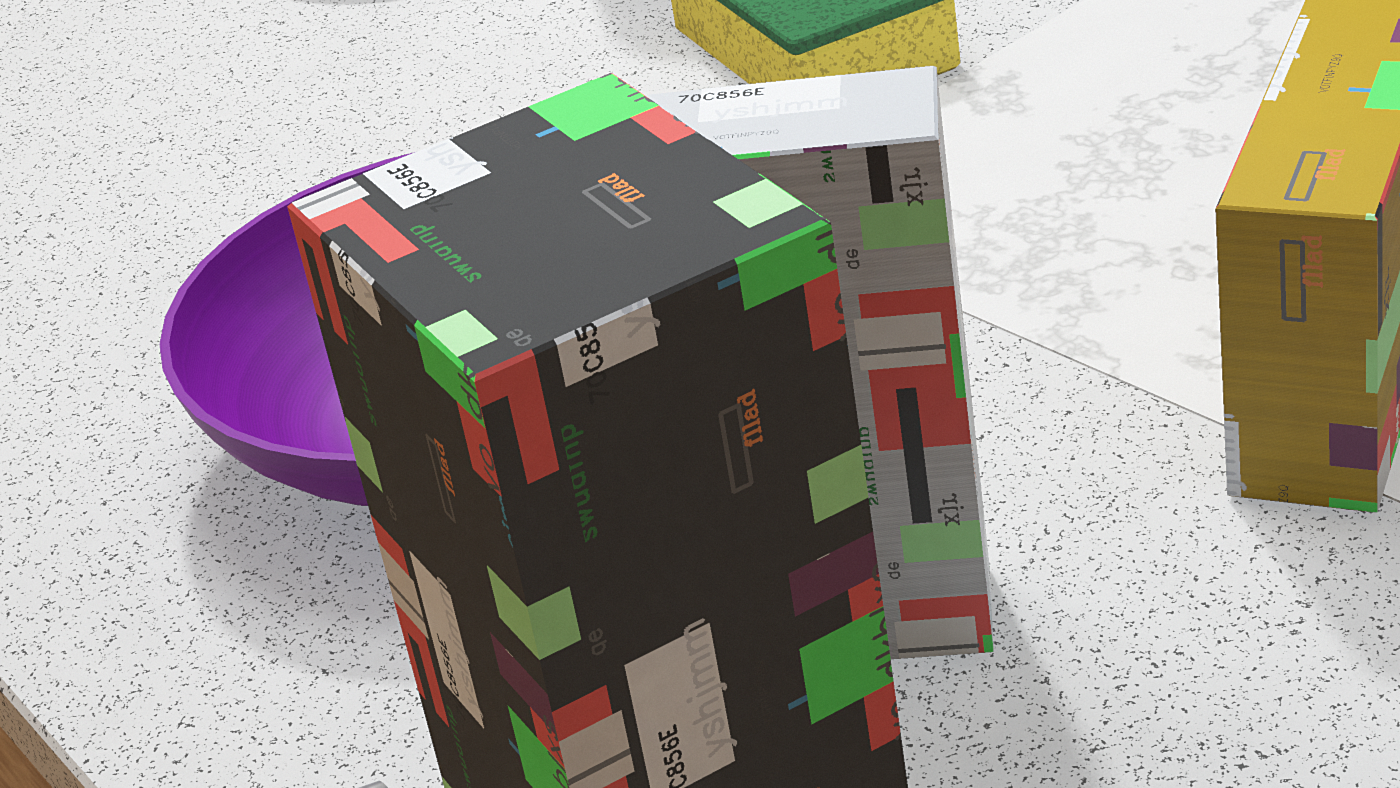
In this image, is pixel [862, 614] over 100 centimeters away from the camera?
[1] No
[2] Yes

[1] No

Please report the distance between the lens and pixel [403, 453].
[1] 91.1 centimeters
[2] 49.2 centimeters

[2] 49.2 centimeters

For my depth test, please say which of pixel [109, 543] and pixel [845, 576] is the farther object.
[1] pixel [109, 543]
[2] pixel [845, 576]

[1] pixel [109, 543]

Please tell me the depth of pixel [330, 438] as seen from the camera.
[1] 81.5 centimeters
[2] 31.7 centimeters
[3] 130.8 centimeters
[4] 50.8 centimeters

[1] 81.5 centimeters

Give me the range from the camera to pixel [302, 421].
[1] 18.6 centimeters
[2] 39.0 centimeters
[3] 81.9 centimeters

[3] 81.9 centimeters

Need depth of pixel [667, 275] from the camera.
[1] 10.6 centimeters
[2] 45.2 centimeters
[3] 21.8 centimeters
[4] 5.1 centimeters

[2] 45.2 centimeters

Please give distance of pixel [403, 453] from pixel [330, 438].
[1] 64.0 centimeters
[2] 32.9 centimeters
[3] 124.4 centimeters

[2] 32.9 centimeters

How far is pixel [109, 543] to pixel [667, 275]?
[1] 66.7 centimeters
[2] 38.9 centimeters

[2] 38.9 centimeters

